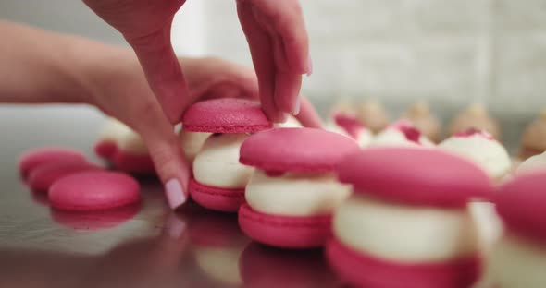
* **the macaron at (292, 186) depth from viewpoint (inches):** 11
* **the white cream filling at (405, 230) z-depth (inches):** 9
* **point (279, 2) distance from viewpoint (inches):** 11
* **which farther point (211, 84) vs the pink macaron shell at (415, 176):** point (211, 84)
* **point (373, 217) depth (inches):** 10
